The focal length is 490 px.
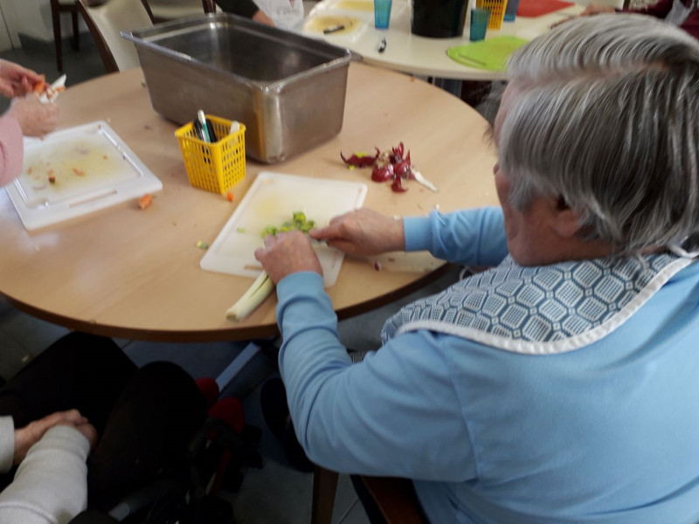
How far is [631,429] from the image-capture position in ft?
1.54

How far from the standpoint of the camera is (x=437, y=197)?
101cm

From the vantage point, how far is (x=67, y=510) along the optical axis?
0.66 meters

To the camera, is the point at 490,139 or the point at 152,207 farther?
the point at 152,207

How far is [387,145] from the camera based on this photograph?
3.84 feet

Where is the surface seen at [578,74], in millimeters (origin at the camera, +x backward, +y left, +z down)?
(-451, -211, -172)

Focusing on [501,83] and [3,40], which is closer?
[501,83]

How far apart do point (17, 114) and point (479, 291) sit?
93 centimetres

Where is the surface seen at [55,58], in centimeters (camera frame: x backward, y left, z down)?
(-369, 221, -153)

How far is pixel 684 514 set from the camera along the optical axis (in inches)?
21.6

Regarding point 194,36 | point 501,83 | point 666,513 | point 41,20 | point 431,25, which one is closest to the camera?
point 666,513

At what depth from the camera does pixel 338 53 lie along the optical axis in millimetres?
1104

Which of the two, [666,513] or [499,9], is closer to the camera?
[666,513]

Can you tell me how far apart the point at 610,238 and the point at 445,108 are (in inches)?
37.0

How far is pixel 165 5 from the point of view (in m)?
2.94

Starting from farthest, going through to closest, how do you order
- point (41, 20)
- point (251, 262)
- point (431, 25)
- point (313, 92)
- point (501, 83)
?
point (41, 20) > point (431, 25) > point (313, 92) > point (251, 262) > point (501, 83)

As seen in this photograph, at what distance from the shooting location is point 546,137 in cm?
46

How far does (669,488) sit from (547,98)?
43 centimetres

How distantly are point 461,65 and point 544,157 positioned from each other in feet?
3.96

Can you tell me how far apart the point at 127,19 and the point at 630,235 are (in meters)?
1.75

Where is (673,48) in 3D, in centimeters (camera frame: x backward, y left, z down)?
(-43, -29, -19)

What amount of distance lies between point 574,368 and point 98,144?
1.03 meters

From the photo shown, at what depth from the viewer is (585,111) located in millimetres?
430
